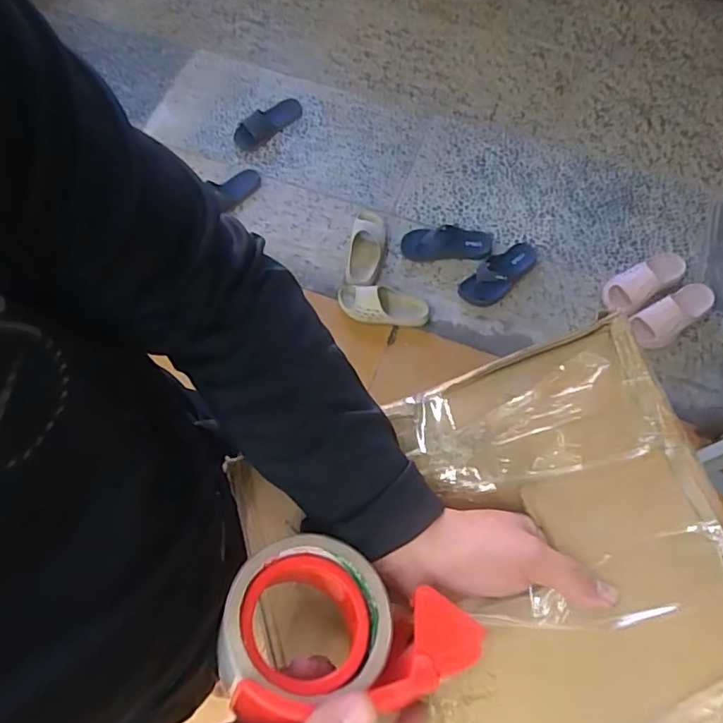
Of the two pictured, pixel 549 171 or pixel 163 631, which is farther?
pixel 549 171

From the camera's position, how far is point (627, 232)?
1.537 meters

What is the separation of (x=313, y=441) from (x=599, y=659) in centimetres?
21.3

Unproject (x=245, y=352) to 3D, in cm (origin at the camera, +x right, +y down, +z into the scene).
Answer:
(-6.8, -0.5, 32.6)

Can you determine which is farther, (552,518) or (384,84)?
(384,84)

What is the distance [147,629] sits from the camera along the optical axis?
0.328 meters

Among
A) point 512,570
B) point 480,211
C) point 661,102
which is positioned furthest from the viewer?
point 661,102

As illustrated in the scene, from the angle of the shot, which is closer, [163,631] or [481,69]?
[163,631]

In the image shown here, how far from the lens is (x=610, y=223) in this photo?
155.3 cm

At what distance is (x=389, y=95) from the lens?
1.653 m

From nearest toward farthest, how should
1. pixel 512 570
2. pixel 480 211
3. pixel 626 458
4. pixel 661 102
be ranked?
pixel 512 570 → pixel 626 458 → pixel 480 211 → pixel 661 102

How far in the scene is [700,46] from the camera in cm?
189.0

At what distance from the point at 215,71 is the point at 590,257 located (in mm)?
1208

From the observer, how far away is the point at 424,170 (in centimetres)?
158.2

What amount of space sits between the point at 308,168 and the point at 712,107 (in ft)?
4.254

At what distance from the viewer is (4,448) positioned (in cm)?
20.9

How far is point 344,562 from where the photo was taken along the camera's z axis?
1.077 ft

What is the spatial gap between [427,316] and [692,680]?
1.138 m

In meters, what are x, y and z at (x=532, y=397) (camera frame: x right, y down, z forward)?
(0.118, 0.025, 0.387)

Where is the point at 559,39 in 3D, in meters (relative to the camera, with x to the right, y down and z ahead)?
(0.645, -1.054, 1.810)

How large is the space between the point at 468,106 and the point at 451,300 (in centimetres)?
65.2

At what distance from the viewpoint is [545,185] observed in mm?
1582

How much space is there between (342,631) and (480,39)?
186.0 cm
